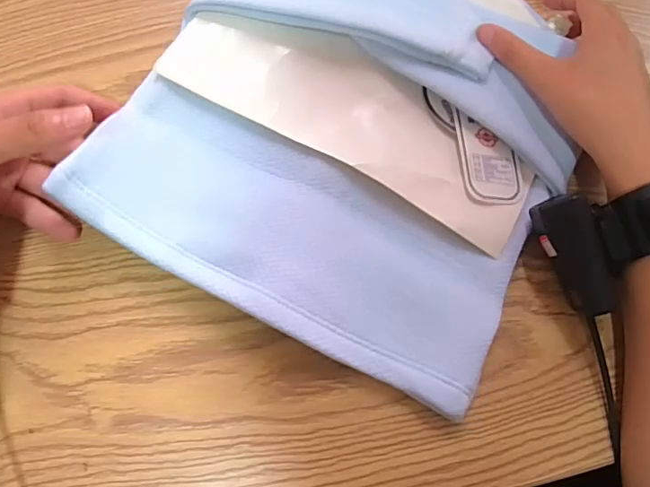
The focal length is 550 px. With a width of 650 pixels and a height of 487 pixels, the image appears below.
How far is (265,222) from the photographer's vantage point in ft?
0.964

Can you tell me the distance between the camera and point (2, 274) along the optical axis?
29.0 cm

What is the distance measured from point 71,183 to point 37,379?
0.114 m

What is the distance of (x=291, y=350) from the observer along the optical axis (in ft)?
0.968

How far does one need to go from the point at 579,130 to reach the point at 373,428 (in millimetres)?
208

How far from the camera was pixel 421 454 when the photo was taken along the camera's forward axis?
290mm

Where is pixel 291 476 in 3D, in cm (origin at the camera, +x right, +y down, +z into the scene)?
(-1.6, 12.5, 27.9)

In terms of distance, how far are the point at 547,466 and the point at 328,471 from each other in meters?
0.136

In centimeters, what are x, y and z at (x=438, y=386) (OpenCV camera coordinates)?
(6.2, 7.5, 28.7)

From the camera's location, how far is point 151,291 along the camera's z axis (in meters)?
0.296

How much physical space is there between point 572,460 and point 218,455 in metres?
0.215

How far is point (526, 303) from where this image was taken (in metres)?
0.315

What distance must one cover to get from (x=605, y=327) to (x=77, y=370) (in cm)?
32.2

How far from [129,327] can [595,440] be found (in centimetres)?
29.1

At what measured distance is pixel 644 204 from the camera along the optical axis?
266 millimetres

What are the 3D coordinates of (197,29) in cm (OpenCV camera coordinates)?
(-7.4, -13.6, 32.0)

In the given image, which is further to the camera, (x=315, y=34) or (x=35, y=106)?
(x=315, y=34)

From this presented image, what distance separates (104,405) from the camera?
27.8 cm

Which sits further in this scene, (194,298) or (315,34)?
(315,34)

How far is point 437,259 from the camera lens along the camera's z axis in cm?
30.4
